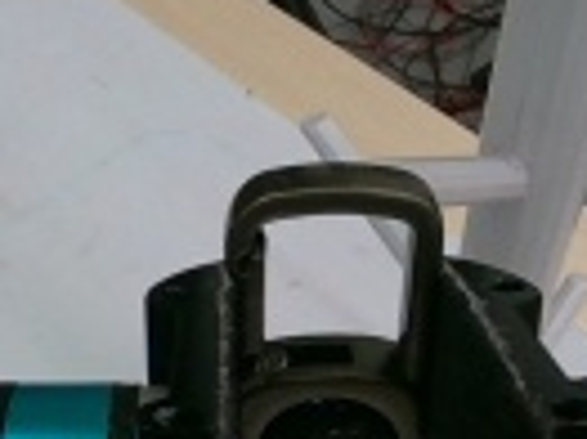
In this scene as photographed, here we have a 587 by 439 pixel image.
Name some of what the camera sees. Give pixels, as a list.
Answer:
- stand peg (450, 181)

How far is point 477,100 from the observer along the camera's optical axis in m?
1.55

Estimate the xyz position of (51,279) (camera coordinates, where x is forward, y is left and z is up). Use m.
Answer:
(0.395, 0.100, -0.025)

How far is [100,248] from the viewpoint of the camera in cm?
40.7

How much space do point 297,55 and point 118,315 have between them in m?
0.19

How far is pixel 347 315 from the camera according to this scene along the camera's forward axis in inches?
15.08

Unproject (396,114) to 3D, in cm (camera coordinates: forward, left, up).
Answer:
(48.4, -4.9, 5.0)

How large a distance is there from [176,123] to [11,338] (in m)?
0.14

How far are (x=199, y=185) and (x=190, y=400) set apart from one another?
35.4cm

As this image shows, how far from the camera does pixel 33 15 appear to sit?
0.52 m

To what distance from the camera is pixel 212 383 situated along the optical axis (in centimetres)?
8.3

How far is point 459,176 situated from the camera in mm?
168

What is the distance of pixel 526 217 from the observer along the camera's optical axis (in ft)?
0.59

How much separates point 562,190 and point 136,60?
34.8 cm

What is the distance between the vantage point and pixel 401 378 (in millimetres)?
108
